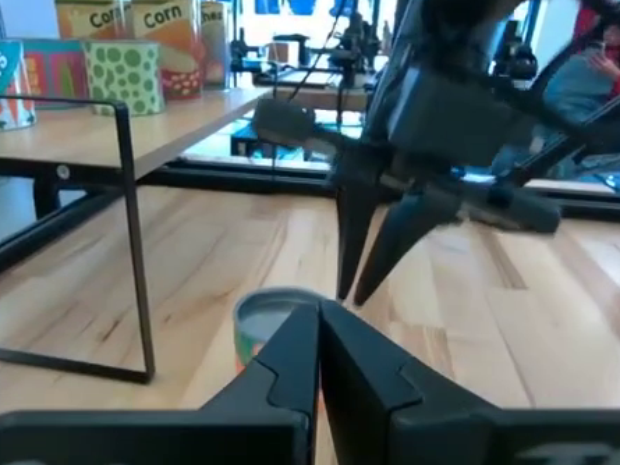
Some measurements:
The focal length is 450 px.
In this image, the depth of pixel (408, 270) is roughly 46.9 cm.
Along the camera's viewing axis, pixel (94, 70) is 36.1 cm out.
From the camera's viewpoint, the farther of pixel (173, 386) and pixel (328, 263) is pixel (328, 263).
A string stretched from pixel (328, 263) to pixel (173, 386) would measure 22.2 cm.
